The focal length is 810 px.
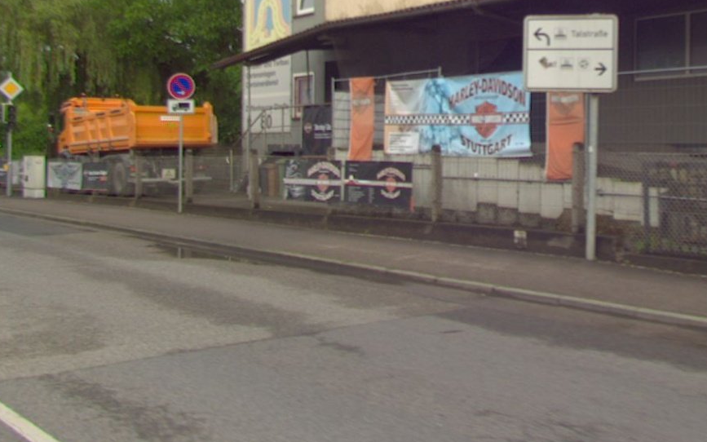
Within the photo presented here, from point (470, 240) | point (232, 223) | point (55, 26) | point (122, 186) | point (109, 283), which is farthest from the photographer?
point (55, 26)

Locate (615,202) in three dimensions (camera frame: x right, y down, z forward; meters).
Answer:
(3.88, -0.24, 11.66)

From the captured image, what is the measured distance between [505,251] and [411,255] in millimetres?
1427

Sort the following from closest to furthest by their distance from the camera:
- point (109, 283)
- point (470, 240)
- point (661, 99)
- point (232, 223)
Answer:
point (109, 283), point (470, 240), point (661, 99), point (232, 223)

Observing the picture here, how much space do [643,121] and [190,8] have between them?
2369 centimetres

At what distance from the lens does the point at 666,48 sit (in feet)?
50.5

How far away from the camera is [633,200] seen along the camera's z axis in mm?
11414

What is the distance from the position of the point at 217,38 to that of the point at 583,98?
2532 cm

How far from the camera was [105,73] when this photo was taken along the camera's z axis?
3823 cm

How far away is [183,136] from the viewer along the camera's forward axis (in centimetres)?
2696

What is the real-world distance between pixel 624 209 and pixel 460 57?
9690 mm

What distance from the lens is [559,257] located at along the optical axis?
1115 centimetres

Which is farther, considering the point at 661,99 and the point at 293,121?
the point at 293,121

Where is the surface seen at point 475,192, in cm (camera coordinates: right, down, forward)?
(216, -48, 1424)

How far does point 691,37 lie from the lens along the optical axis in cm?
1499

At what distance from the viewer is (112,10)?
3599 centimetres

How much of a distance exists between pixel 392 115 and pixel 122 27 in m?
20.9

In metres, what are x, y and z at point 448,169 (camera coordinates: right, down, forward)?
(1.69, -0.89, 14.40)

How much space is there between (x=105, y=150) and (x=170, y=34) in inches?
396

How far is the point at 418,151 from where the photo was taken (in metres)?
15.3

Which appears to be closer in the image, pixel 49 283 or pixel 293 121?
pixel 49 283

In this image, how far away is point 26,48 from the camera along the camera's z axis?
3369 centimetres

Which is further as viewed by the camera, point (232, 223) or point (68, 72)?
point (68, 72)
